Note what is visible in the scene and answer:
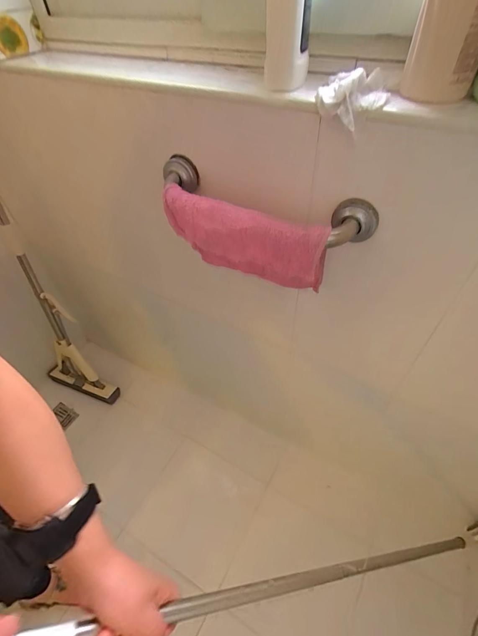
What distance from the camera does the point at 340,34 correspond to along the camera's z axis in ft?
1.276

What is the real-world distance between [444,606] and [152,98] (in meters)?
1.231

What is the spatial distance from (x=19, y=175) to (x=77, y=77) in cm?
40.6

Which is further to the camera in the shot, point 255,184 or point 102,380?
point 102,380

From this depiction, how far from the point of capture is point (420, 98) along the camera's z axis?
13.49 inches

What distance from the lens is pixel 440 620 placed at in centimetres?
79.0

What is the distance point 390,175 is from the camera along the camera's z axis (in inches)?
15.18

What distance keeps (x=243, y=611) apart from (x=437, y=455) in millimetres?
640

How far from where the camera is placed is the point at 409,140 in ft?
1.104

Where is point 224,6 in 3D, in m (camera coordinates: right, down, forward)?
(-0.020, -0.427, 0.450)

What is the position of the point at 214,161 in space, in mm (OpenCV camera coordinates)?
(-37, -241, 506)

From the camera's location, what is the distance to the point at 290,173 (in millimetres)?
464

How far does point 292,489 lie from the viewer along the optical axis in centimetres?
103.0

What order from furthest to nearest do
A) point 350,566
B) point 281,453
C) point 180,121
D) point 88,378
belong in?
point 88,378 → point 281,453 → point 350,566 → point 180,121

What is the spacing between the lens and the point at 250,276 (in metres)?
0.672

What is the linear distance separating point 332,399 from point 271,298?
0.921 ft

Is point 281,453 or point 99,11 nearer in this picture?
point 99,11

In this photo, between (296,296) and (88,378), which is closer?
(296,296)

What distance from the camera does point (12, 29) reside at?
0.576 m

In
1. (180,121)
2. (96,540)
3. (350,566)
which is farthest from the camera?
(350,566)

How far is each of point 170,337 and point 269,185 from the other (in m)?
0.631

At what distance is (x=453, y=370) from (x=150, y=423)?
3.284 feet

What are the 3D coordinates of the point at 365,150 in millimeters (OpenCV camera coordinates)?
(139, -185, 363)
